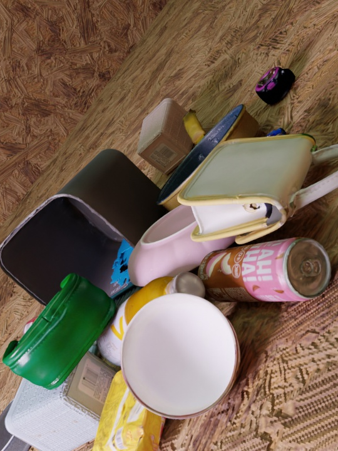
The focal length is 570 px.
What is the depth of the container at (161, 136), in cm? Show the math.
Opposite edges: (185, 110), (142, 158)
Physical size ≈ 12.7 cm
Size in the image = √((185 − 142)² + (158 − 110)²) = 64 px
Distance = focal length × physical size ÷ size in the image = 570 × 12.7 ÷ 64 = 113.1 cm
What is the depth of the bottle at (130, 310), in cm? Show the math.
Opposite edges: (99, 354), (196, 275)
Physical size ≈ 14.1 cm
Size in the image = √((196 − 99)² + (354 − 275)²) = 125 px
Distance = focal length × physical size ÷ size in the image = 570 × 14.1 ÷ 125 = 64.3 cm
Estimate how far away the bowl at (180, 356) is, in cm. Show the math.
Opposite edges: (180, 293), (180, 419)
Physical size ≈ 12.1 cm
Size in the image = 419 − 293 = 126 px
Distance = focal length × physical size ÷ size in the image = 570 × 12.1 ÷ 126 = 54.7 cm
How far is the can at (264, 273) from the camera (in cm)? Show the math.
Opposite edges: (198, 269), (330, 269)
Physical size ≈ 13.1 cm
Size in the image = 330 − 198 = 132 px
Distance = focal length × physical size ÷ size in the image = 570 × 13.1 ÷ 132 = 56.6 cm
